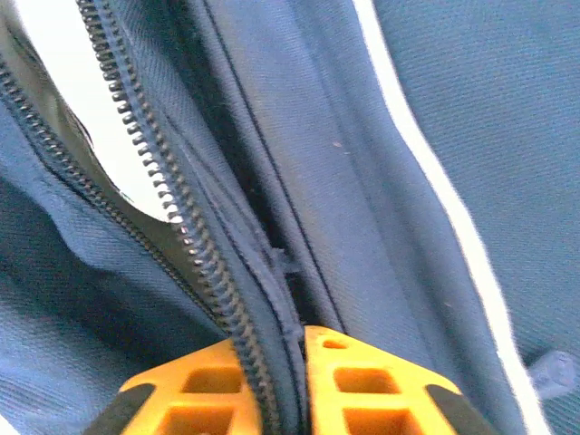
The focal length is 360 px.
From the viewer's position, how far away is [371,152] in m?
0.12

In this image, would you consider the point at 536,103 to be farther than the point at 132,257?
Yes

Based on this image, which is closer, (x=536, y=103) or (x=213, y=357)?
(x=213, y=357)

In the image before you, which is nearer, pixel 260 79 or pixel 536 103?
pixel 260 79

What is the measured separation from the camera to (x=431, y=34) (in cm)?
12.7

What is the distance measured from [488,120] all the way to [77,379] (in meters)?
0.16

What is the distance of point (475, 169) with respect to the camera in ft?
0.45

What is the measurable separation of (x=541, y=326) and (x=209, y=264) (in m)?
0.14

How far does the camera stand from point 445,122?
0.13 metres

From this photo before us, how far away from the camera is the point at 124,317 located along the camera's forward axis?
0.345ft

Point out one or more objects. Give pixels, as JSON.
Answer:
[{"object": "open zipper", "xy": [162, 195]}]

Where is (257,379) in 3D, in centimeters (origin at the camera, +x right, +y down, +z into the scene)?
(-0.5, 2.8, 6.2)

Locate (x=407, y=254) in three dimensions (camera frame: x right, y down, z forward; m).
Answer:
(0.042, 0.014, 0.125)

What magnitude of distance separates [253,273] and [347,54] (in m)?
0.09

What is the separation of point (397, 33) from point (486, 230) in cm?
8.1

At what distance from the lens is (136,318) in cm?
10.5

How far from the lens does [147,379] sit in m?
0.07

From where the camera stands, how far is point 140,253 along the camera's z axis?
10.1 centimetres
